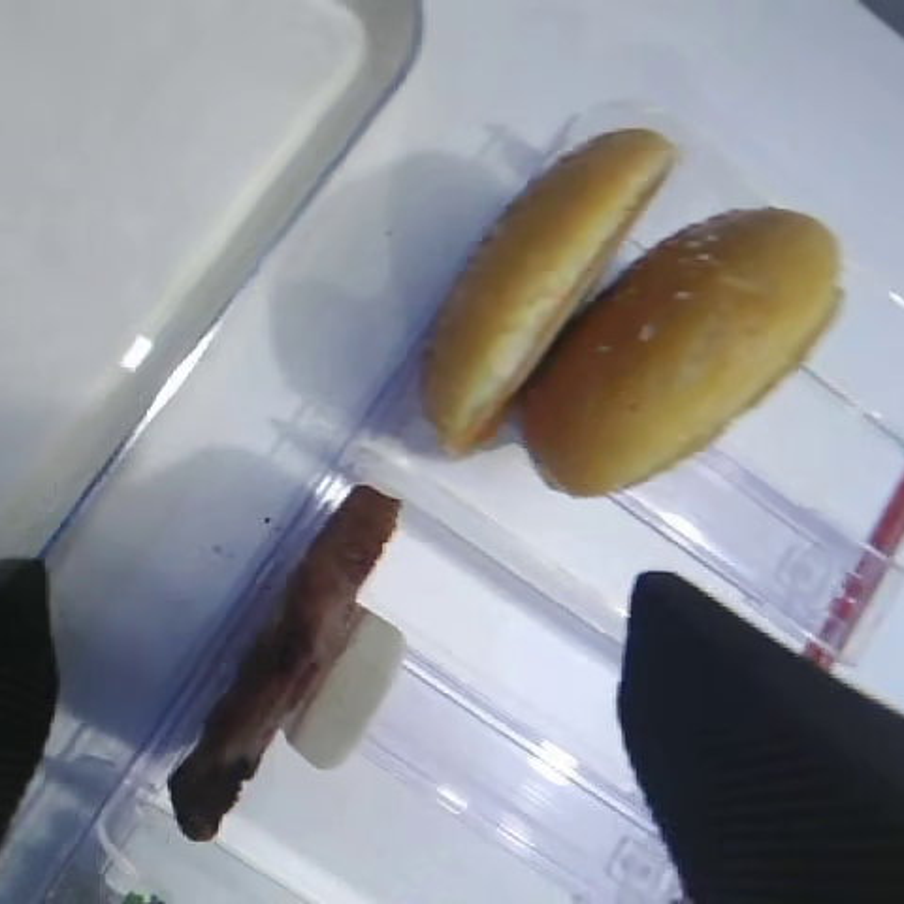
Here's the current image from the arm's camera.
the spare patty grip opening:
0.6 inches
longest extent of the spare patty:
3.4 inches
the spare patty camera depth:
7.5 inches
